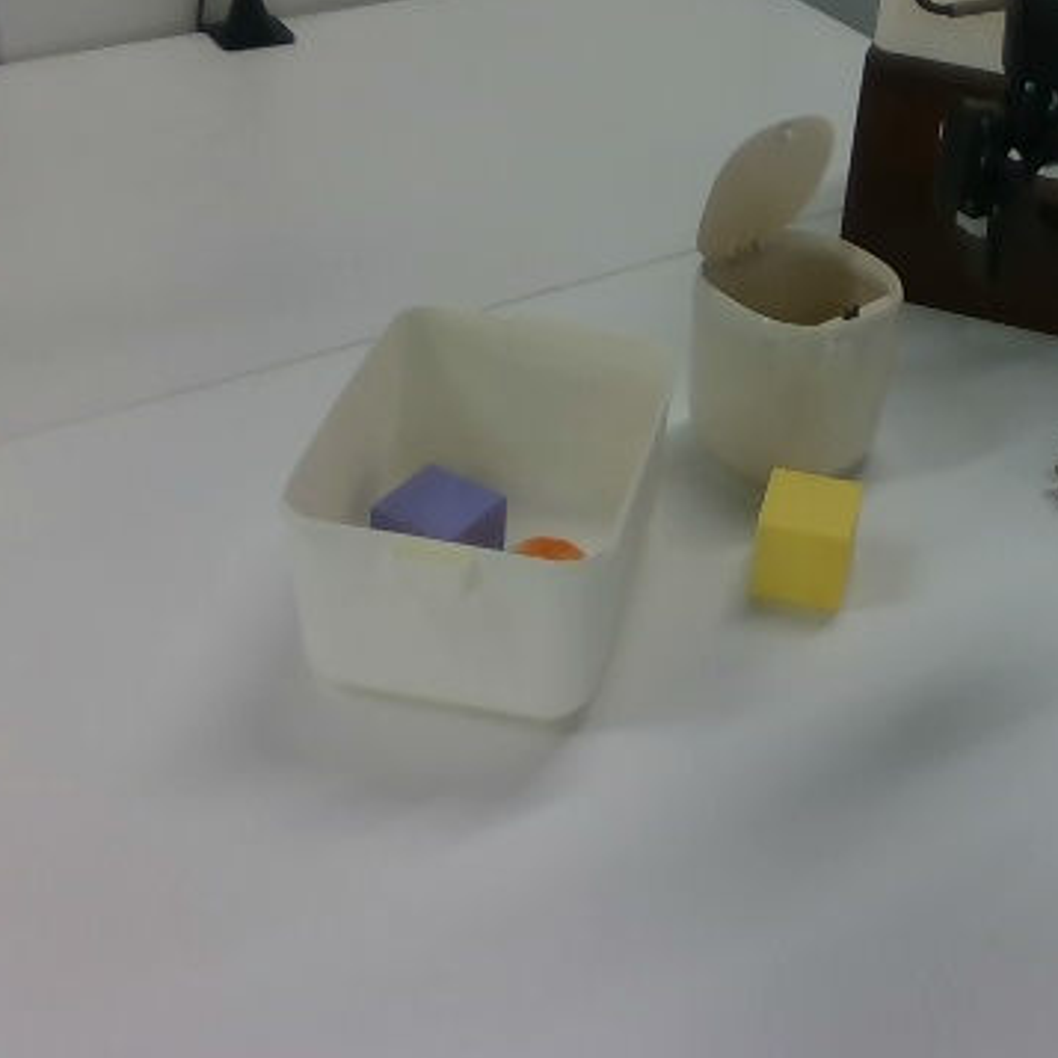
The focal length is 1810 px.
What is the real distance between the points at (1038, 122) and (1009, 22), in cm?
5.6
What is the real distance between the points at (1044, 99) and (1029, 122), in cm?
1.5
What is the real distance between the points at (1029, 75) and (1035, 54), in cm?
1.2
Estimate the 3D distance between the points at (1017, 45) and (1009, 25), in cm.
1.4
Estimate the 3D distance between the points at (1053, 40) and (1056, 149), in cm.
7.2
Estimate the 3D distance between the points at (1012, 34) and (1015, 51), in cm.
1.0
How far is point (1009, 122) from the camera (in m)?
0.974
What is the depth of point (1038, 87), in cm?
96.7
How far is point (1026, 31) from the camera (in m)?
0.951
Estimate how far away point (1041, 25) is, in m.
0.942
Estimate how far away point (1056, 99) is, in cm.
97.5
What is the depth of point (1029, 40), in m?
0.950
